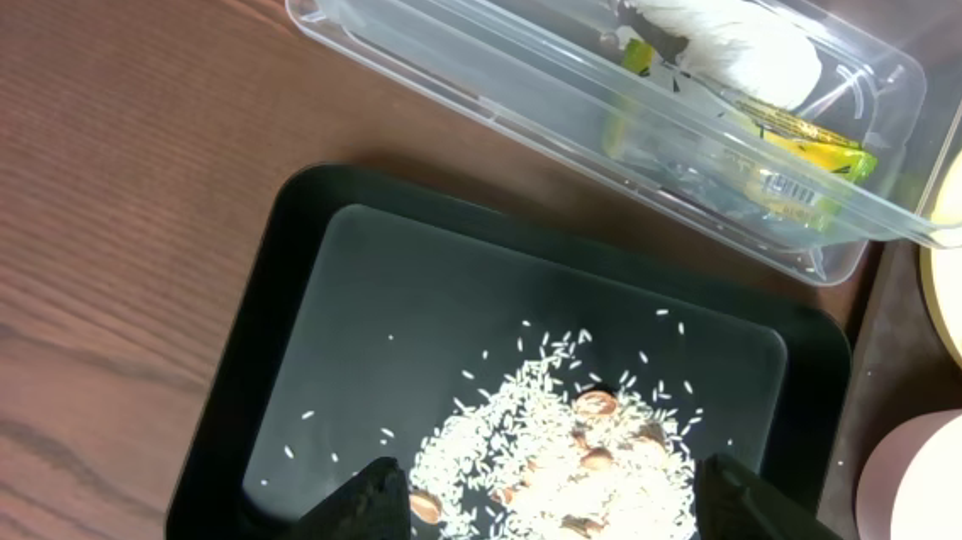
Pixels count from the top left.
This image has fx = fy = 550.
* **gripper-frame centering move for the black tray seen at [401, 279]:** 7 centimetres left, 5 centimetres down
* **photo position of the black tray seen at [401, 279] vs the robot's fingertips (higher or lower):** higher
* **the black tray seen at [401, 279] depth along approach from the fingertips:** 18 centimetres
